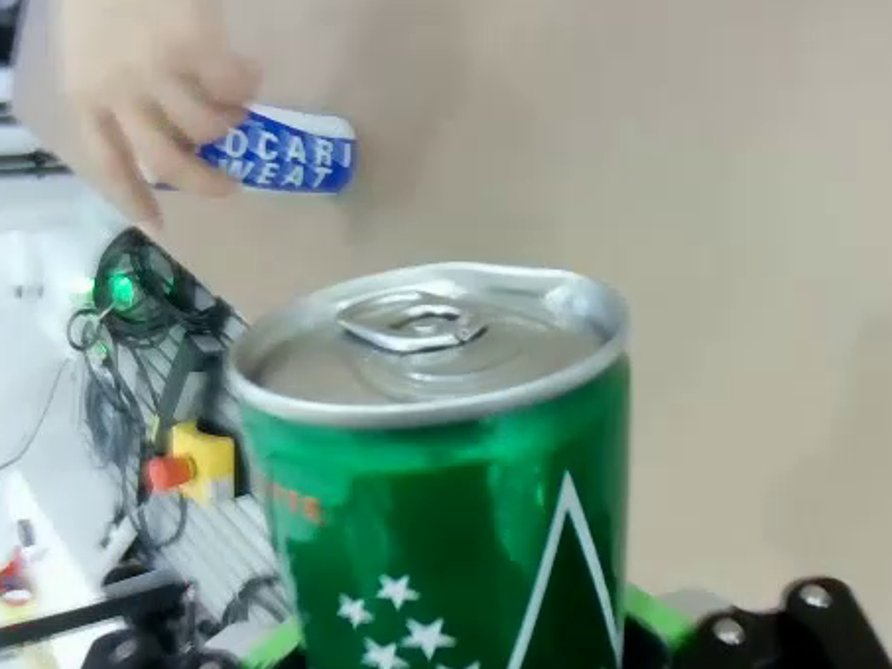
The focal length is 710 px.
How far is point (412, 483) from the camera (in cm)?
8.5
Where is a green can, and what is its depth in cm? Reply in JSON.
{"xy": [436, 408], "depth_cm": 8.2}
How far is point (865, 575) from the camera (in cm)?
28.4
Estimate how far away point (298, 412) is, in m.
0.087
